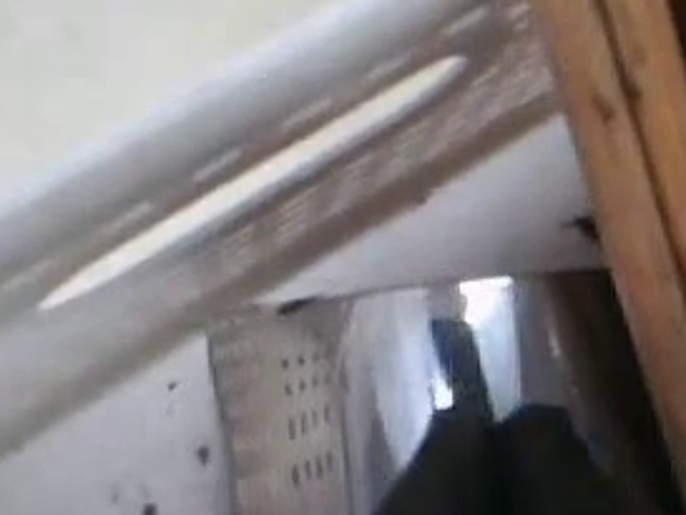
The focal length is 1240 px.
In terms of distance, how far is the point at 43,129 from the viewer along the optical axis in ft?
0.62

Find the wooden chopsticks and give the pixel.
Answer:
(606,61)

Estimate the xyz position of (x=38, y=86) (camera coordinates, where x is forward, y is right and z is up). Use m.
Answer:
(0.191, -0.045, 0.026)

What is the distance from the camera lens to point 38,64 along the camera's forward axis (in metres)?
0.19

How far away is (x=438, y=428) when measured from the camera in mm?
111

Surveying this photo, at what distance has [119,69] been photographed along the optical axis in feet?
0.63

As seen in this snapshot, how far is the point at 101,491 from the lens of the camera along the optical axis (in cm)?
18.3

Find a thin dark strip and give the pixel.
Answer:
(463, 360)

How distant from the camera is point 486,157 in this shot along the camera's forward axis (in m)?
0.20

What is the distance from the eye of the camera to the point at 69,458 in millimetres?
183

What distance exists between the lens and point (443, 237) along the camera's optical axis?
0.637ft
